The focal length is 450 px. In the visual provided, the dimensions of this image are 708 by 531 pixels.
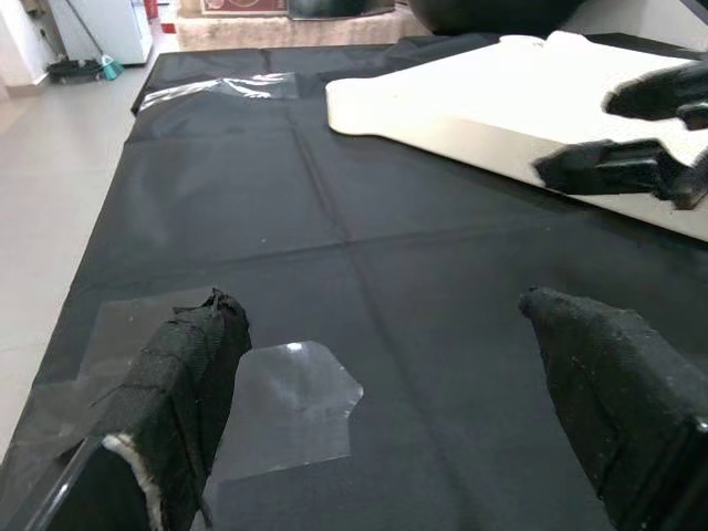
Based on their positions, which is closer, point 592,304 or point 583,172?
point 592,304

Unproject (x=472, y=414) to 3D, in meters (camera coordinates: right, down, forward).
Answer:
(0.044, 0.059, 0.174)

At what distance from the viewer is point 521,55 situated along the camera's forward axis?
52.5 cm

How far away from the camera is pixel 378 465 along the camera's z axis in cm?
15.6

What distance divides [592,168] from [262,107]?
32.1 cm

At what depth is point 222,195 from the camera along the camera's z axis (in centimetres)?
30.2

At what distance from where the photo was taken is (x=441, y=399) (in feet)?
0.59

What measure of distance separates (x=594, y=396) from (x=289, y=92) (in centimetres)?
47.3

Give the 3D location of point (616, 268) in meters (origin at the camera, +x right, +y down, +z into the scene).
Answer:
(0.138, 0.003, 0.241)

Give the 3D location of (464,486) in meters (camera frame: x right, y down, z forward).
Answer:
(0.035, 0.076, 0.151)

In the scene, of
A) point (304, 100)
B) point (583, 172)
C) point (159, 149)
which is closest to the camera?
point (583, 172)

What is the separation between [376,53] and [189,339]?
647 mm

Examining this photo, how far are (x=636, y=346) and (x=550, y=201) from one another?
252mm

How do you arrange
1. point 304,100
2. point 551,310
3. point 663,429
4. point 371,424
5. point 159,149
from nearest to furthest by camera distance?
point 663,429 → point 551,310 → point 371,424 → point 159,149 → point 304,100

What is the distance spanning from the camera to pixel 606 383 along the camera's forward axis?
0.246 ft

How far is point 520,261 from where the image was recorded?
24.7cm

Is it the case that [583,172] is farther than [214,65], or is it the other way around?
[214,65]

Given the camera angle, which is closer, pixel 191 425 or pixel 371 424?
pixel 191 425

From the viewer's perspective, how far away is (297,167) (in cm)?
33.8

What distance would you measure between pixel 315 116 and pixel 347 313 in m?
0.27

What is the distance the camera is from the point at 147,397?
2.49 inches

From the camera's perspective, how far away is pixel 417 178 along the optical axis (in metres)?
0.32

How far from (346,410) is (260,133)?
0.936ft
